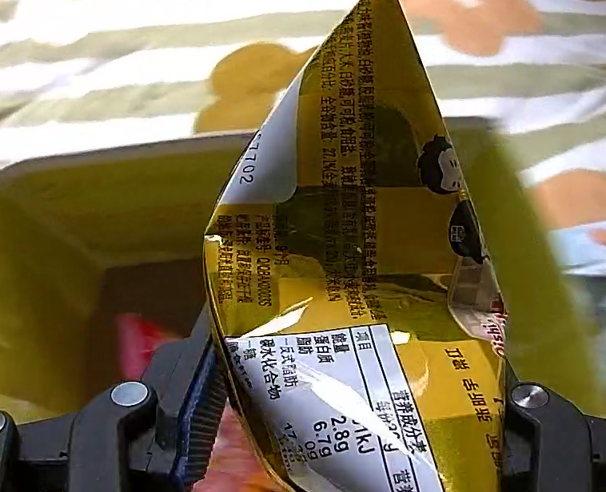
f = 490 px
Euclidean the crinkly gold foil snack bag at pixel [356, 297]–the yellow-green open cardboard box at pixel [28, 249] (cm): 25
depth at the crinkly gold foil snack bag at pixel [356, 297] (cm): 9
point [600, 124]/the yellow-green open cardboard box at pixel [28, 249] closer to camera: yellow-green open cardboard box at pixel [28, 249]
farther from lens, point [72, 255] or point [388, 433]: point [72, 255]
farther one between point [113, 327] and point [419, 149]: point [113, 327]
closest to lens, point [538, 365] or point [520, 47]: point [538, 365]
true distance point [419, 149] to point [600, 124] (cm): 73
